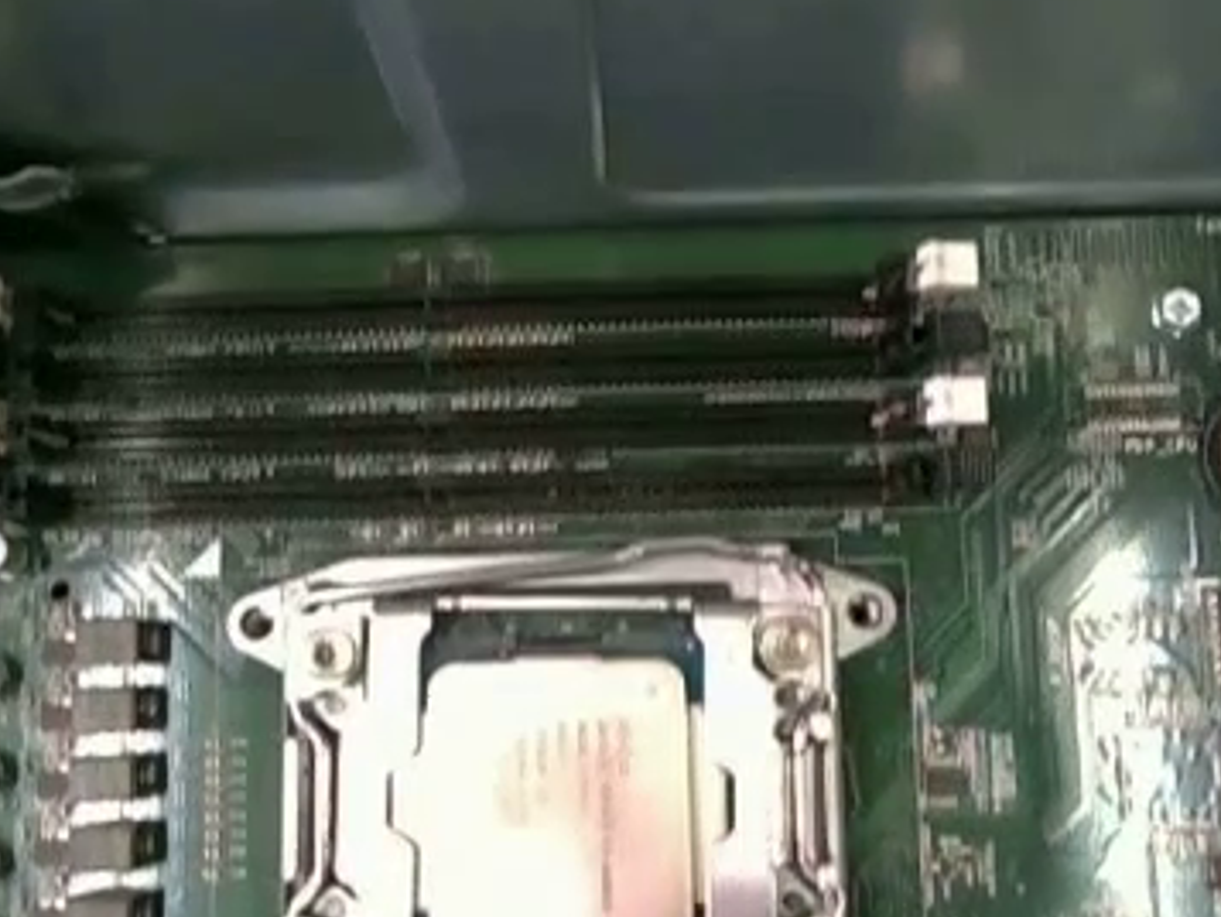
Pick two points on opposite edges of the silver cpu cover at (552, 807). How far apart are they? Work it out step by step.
Actual span ≈ 8.2 cm
Edge pixels: (287, 820), (840, 793)
Apparent span = √((840 - 287)² + (820 - 793)²) = 554 px
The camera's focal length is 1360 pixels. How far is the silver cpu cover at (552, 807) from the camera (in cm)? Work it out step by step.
Depth = focal length × actual span / apparent span = 1360 × 8.2 / 554 = 20.1 cm
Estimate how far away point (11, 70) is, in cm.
17.2
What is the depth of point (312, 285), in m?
0.22
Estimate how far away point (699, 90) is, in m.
0.18
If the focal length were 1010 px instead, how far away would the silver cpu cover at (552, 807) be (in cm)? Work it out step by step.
Depth = focal length × actual span / apparent span = 1010 × 8.2 / 554 = 14.9 cm
